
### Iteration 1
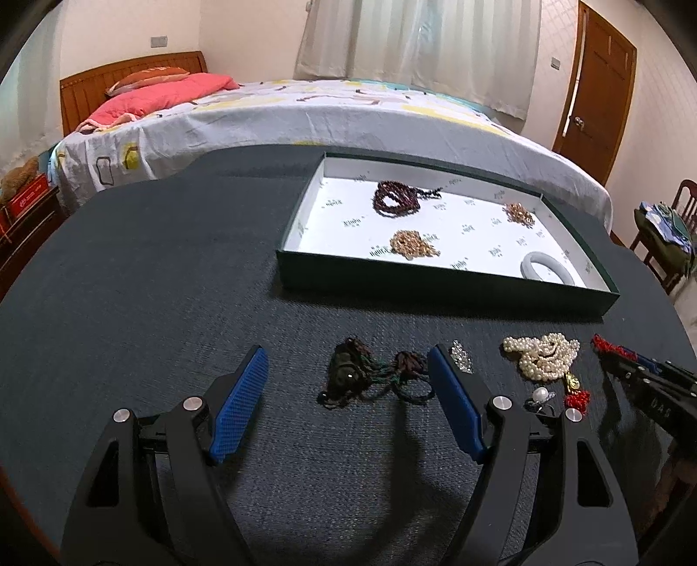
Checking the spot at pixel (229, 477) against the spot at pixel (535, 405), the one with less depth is the spot at pixel (229, 477).

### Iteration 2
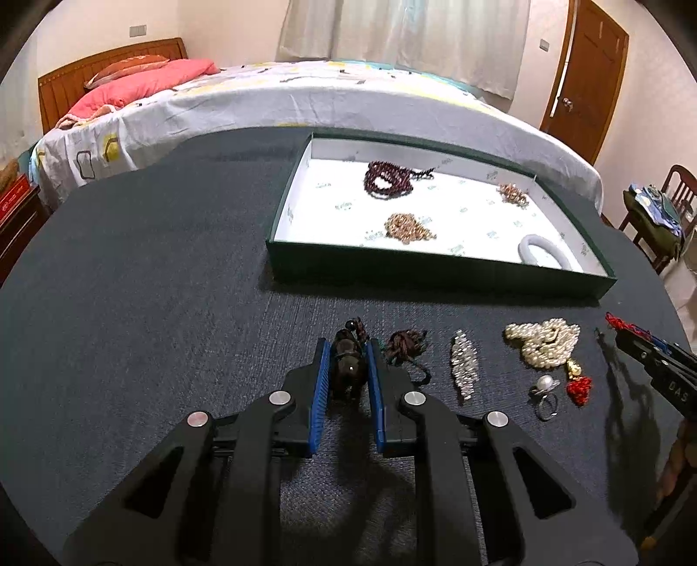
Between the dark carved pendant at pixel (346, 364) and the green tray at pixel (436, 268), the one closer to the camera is the dark carved pendant.
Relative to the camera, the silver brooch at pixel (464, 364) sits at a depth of 0.139 m.
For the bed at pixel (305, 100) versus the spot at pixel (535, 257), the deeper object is the bed at pixel (305, 100).
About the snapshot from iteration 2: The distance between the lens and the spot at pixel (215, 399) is 0.119 m.
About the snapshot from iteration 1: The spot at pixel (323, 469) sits 0.107 m from the camera.
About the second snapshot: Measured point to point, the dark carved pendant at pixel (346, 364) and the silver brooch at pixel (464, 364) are 0.074 m apart.
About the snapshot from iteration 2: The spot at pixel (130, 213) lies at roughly 0.219 m from the camera.
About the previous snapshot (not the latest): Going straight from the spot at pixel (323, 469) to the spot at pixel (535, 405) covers 0.132 m.
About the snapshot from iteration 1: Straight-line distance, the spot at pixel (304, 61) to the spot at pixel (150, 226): 1.850 m.
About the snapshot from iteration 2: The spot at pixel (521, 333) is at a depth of 0.154 m.
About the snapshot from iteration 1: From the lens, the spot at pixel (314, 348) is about 0.157 m away.
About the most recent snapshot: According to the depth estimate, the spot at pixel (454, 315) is 0.171 m from the camera.
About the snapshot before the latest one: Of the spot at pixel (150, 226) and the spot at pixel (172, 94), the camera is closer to the spot at pixel (150, 226).
